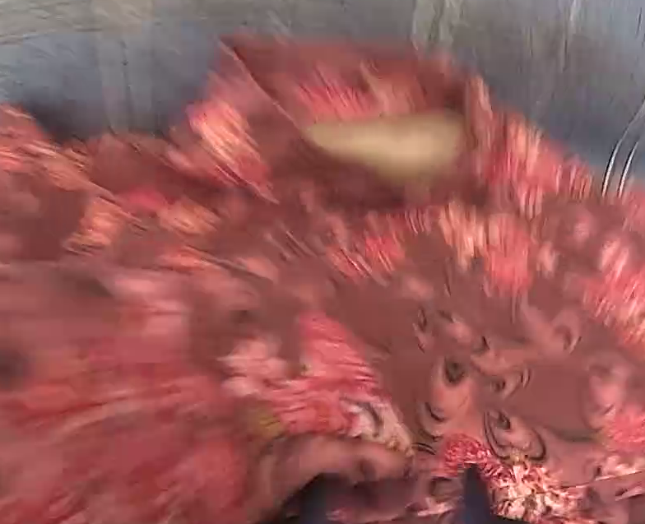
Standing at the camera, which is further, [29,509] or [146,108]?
[146,108]

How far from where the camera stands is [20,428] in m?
0.16

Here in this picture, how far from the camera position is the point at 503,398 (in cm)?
17.9

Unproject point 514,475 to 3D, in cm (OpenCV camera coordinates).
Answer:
(6.9, 7.7, 16.3)

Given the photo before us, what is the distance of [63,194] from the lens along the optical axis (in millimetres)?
238

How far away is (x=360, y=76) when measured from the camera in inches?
9.80

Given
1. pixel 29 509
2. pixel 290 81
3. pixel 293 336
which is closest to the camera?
pixel 29 509

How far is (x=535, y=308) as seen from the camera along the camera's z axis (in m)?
0.21

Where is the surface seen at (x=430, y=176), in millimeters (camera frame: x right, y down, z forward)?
(55, -45, 257)

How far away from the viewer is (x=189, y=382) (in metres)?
0.18

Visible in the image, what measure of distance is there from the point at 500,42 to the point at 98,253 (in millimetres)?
235

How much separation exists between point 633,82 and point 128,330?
319 mm

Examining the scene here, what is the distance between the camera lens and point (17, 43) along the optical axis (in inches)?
8.60

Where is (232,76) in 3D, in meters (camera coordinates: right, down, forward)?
(-0.047, -0.095, 0.245)

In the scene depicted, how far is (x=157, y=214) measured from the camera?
240 millimetres

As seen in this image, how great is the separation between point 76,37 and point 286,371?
20.4 centimetres

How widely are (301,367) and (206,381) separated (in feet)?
0.12

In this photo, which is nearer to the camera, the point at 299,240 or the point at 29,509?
the point at 29,509

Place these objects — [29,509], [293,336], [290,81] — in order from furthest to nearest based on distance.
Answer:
[290,81] > [293,336] > [29,509]

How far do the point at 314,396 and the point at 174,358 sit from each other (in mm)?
56

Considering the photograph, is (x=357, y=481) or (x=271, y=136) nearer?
(x=357, y=481)

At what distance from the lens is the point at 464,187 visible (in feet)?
0.87

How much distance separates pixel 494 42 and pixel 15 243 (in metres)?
0.27
